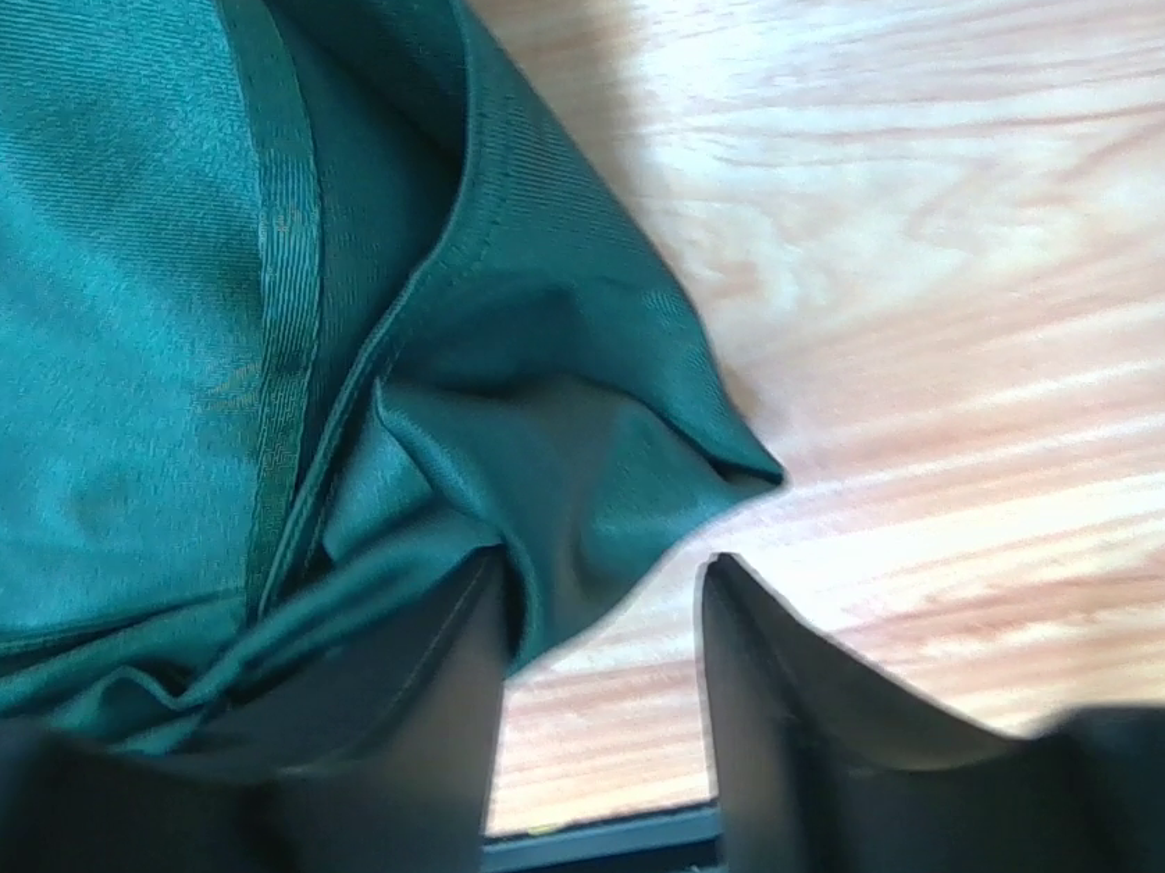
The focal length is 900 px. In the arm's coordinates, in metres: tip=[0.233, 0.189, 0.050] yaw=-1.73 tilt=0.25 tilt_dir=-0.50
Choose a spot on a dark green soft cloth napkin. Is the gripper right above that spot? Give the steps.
Dark green soft cloth napkin: pixel (218, 337)
Where the gripper would land: (594, 501)
Offset right in the picture: about -0.063 m
Offset up in the picture: about 0.031 m
Picture right, in the arm's axes = (cos(yaw), sin(yaw)) = (cos(-1.73), sin(-1.73)) = (-0.159, -0.987)
Picture up, in the arm's axes = (-sin(yaw), cos(yaw)) = (0.987, -0.159)
Move = offset right * picture right + offset up * picture up = -0.063 * (-0.159, -0.987) + 0.031 * (0.987, -0.159) = (0.041, 0.057) m
New position = tip + move = (0.233, 0.189) + (0.041, 0.057) = (0.274, 0.246) m
Distance to move = sqrt(0.041^2 + 0.057^2) = 0.070 m
Lined up (within 0.02 m)? 0.070 >= 0.02, so no
